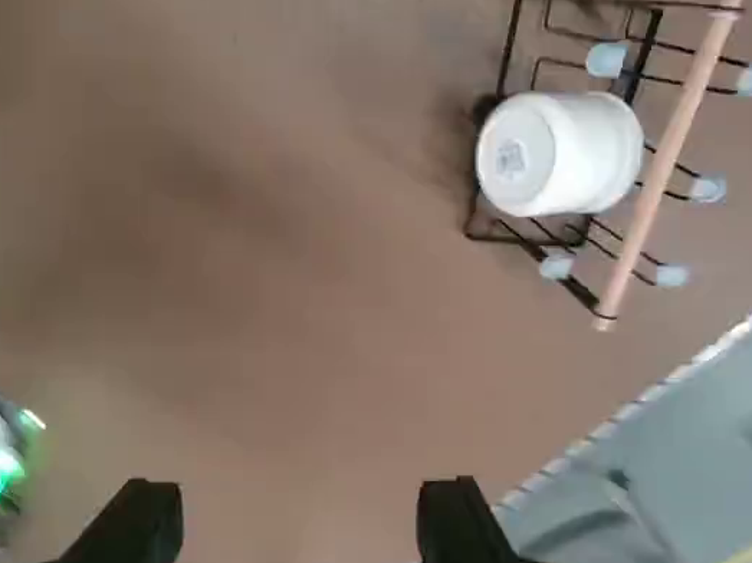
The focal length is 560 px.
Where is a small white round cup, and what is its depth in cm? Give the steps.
Location: (560, 154)
Edges: (475, 154), (643, 154)
Apparent size = 643 - 475 = 168 px
Actual size ~ 12.1 cm
Depth = focal length * actual size / apparent size = 560 * 12.1 / 168 = 40.3 cm
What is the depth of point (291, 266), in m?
0.581
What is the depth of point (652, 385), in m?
0.709
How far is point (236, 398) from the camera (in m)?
0.660
